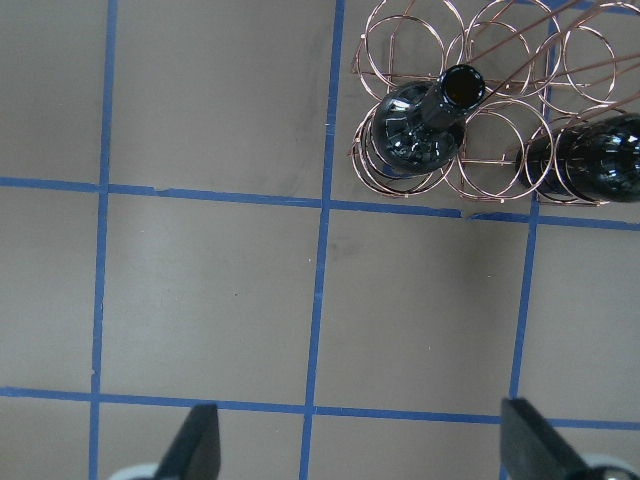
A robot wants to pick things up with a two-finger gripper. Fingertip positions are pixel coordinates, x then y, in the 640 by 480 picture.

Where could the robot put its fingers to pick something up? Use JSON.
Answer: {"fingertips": [[524, 45], [549, 95]]}

